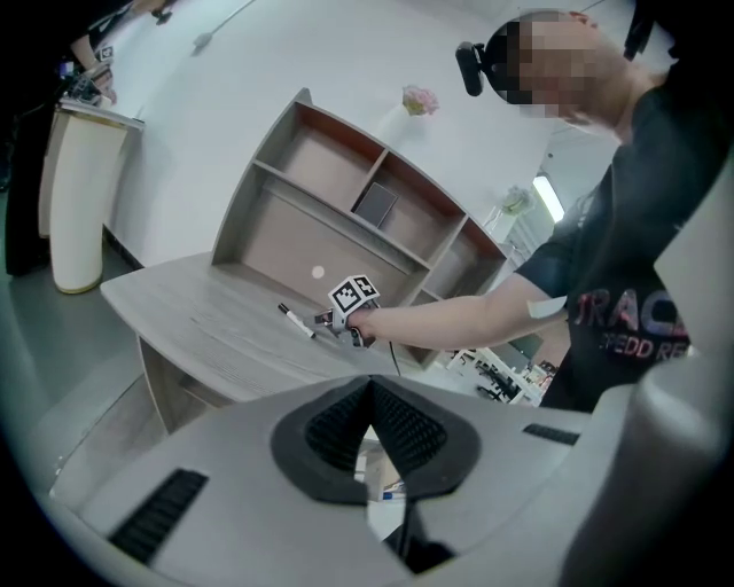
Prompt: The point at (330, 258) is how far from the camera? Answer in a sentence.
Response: The range from the camera to the point at (330, 258) is 56.2 cm.

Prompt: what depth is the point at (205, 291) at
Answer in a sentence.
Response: The point at (205, 291) lies at roughly 31.2 cm from the camera.

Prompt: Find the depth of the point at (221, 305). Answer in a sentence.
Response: The distance between the lens and the point at (221, 305) is 31.7 cm.

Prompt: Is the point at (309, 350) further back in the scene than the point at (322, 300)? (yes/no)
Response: no

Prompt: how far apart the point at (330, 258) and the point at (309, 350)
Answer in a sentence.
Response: A straight line from the point at (330, 258) to the point at (309, 350) would be 30.7 cm long.

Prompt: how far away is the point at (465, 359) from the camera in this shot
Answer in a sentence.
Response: The depth at the point at (465, 359) is 321.3 cm.

